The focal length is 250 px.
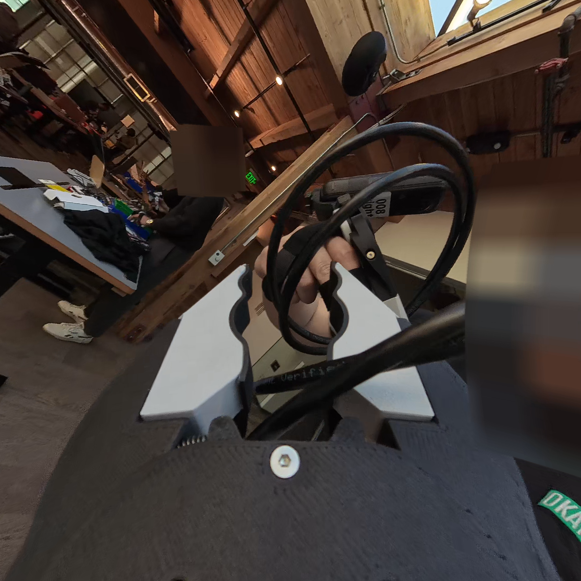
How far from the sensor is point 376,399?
0.215 feet

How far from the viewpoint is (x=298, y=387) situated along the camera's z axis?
0.104 m

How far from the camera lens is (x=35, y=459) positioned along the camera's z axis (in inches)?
42.64

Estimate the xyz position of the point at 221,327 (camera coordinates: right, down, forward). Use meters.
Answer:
(-0.024, 0.013, 0.089)

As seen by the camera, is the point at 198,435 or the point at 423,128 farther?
the point at 423,128

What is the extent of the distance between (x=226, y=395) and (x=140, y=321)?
2496mm

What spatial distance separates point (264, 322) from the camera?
13.919ft

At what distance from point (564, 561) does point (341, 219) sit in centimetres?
36.5

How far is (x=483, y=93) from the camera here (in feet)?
6.282

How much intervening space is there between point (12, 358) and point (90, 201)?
0.925 m

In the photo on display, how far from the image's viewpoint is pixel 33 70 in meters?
4.005

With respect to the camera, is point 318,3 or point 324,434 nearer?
point 324,434

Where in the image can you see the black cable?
[365,357]

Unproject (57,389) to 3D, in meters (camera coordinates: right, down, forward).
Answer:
(-1.284, 0.546, 1.392)

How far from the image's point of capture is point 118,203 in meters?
1.823

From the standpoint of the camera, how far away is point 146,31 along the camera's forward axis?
4.849 metres

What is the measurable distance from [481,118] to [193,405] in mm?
2953
